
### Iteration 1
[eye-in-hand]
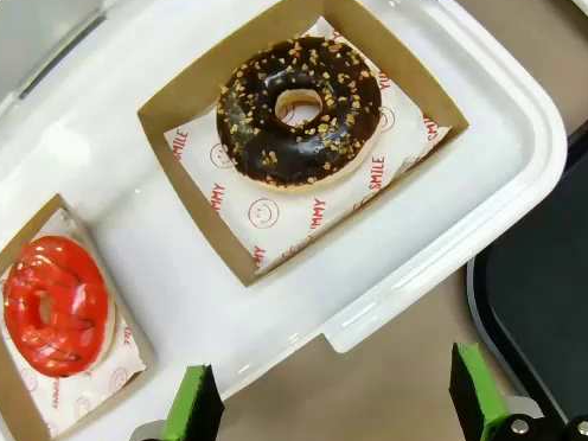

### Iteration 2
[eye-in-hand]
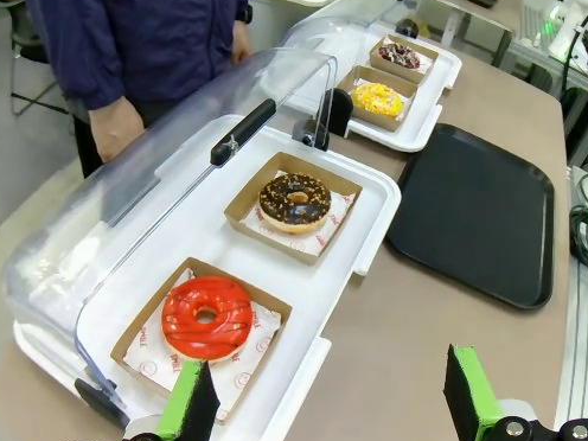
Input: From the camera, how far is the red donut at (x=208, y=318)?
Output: It's 426 millimeters away.
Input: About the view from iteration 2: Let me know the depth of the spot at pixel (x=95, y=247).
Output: Roughly 294 millimeters from the viewpoint.
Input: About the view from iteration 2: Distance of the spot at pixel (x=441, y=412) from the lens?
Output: Close to 408 millimeters.
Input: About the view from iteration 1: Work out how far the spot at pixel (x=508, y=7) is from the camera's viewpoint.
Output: The camera is 248 millimeters from the spot at pixel (x=508, y=7).
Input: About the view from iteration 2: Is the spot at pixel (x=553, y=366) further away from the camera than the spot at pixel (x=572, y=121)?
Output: no
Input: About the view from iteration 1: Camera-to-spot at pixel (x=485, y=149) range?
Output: Maybe 225 millimeters.
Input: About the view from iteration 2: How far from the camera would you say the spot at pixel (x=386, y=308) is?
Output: Its depth is about 490 millimeters.
